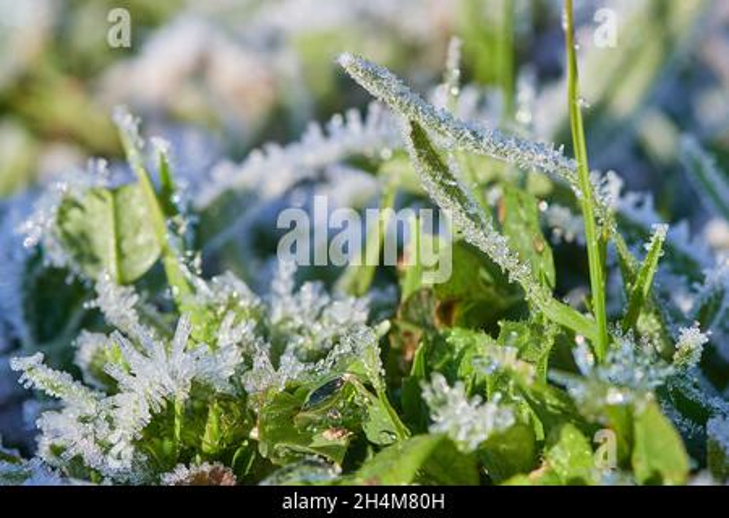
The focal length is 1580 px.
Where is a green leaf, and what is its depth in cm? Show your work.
Pixel: (485, 230)
Edge pixels: (405, 131), (593, 340)
Apparent size = sqrt((593 - 405)^2 + (340 - 131)^2) = 281 px
Actual size ≈ 4.3 cm
Depth = focal length * actual size / apparent size = 1580 * 4.3 / 281 = 24.2 cm
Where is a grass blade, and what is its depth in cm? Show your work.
Pixel: (643, 279)
Edge pixels: (626, 331), (663, 225)
Apparent size = sqrt((663 - 626)^2 + (331 - 225)^2) = 112 px
Actual size ≈ 1.7 cm
Depth = focal length * actual size / apparent size = 1580 * 1.7 / 112 = 24.0 cm
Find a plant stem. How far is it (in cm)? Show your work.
Pixel: (157, 222)
Edge pixels: (122, 128), (182, 305)
Apparent size = sqrt((182 - 122)^2 + (305 - 128)^2) = 187 px
Actual size ≈ 3.3 cm
Depth = focal length * actual size / apparent size = 1580 * 3.3 / 187 = 27.9 cm
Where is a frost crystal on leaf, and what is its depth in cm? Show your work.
Pixel: (464, 413)
Edge pixels: (423, 394), (501, 431)
Apparent size = sqrt((501 - 423)^2 + (431 - 394)^2) = 86 px
Actual size ≈ 1.2 cm
Depth = focal length * actual size / apparent size = 1580 * 1.2 / 86 = 22.0 cm
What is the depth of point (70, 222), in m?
0.295
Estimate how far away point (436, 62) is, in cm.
41.0
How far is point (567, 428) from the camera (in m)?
0.223
